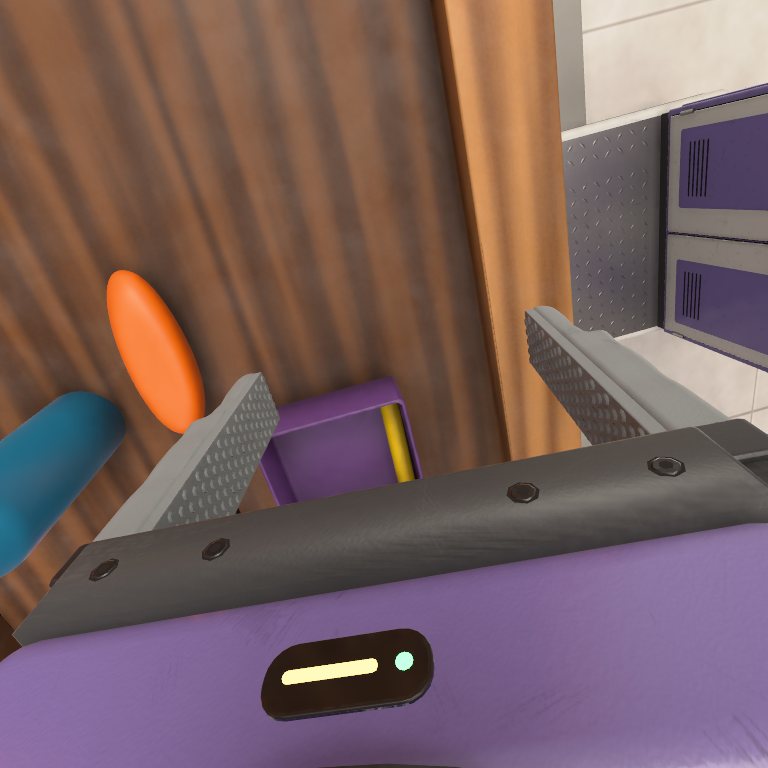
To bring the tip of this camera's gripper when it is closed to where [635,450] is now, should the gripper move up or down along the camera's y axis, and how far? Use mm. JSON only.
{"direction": "down", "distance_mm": 17}

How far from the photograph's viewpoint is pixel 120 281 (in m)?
0.290

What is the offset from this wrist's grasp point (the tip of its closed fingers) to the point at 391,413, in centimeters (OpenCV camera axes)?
(0.2, 3.1, 18.0)

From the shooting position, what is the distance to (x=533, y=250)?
0.317m

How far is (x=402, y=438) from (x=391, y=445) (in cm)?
1.2

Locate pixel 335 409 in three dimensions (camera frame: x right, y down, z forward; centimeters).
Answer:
(-3.7, 2.0, 33.7)

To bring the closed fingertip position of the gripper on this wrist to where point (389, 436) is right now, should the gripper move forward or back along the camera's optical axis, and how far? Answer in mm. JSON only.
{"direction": "forward", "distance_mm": 192}

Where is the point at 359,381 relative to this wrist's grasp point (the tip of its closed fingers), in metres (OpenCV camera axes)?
(-0.025, 0.005, 0.187)

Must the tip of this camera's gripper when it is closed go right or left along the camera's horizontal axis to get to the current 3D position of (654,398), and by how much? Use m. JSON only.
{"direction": "right", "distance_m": 0.055}

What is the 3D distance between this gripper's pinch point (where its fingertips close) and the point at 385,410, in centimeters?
18.2

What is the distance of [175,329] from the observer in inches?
12.14

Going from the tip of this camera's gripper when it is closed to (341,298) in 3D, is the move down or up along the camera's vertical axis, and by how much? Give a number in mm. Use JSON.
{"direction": "up", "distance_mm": 60}

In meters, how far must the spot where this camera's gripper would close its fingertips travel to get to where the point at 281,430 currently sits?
0.169

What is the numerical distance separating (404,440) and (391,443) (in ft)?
0.038

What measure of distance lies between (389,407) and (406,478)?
73 mm

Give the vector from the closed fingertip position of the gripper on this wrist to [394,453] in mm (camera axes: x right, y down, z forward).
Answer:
(5, 68, 198)

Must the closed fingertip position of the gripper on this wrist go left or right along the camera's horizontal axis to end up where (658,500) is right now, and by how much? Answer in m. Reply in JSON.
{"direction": "right", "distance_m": 0.032}

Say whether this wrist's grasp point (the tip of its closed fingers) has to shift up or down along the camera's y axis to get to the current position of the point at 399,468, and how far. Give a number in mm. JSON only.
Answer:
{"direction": "down", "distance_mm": 82}

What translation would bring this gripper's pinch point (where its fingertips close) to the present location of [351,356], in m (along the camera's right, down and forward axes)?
(-0.031, -0.016, 0.177)

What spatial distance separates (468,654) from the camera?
1.81 inches
